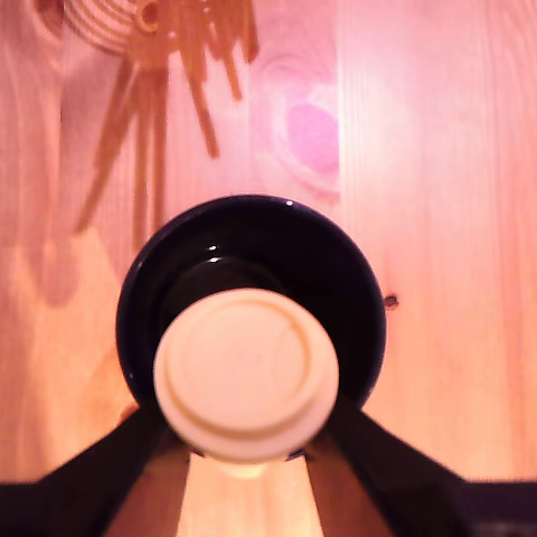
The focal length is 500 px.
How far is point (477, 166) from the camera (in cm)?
26.8
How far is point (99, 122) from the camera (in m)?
0.255
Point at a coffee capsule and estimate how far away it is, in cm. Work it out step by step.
Pixel: (247, 374)
Opposite edges: (153, 376), (338, 376)
Apparent span = 338 - 153 = 185 px
Physical span ~ 3.5 cm
Distance = focal length * physical span / apparent span = 500 * 3.5 / 185 = 9.5 cm
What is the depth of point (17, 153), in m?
0.250
